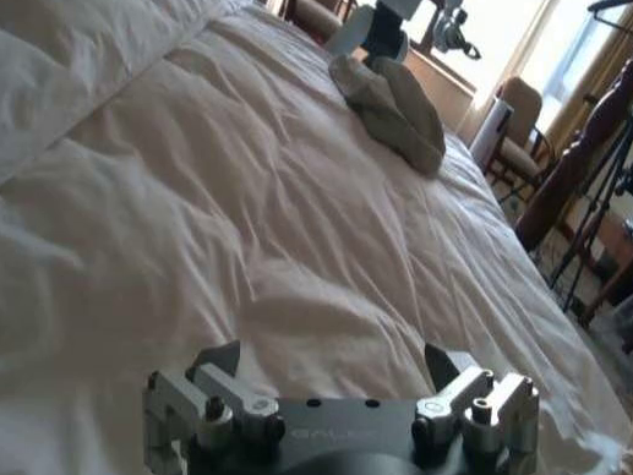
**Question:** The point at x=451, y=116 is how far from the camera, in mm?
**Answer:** 4536 mm

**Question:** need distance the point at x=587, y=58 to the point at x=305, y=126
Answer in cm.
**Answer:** 475.8 cm

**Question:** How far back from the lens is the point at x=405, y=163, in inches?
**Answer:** 44.9 in

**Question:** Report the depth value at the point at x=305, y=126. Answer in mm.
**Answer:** 886 mm

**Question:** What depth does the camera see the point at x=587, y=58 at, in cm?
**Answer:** 432.9 cm

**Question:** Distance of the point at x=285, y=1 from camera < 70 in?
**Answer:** No

